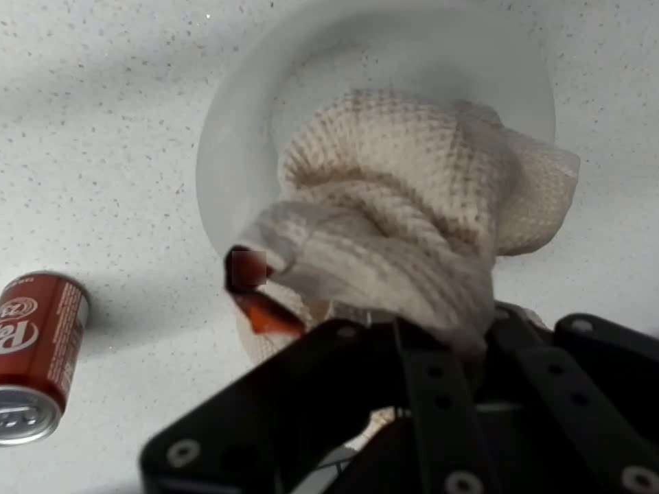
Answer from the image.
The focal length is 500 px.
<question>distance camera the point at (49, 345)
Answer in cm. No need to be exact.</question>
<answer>approximately 31 cm</answer>
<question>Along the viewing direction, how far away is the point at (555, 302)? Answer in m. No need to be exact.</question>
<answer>approximately 0.49 m</answer>
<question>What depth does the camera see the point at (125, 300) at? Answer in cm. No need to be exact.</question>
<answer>approximately 38 cm</answer>
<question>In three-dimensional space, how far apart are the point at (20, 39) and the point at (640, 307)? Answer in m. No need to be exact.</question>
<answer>approximately 0.58 m</answer>
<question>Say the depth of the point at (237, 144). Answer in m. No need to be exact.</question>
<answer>approximately 0.25 m</answer>
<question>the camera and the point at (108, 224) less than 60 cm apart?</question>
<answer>yes</answer>
